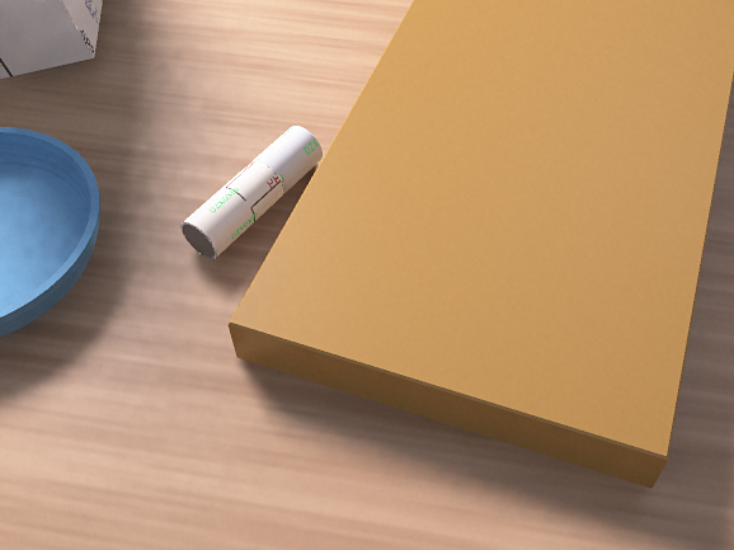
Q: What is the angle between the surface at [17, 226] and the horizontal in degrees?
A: 0
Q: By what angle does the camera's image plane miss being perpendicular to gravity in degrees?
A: 37
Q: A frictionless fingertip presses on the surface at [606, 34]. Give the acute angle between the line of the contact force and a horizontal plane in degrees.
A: 90
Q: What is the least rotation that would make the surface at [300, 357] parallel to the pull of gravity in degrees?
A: 0
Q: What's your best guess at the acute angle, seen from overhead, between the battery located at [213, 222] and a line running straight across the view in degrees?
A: 53
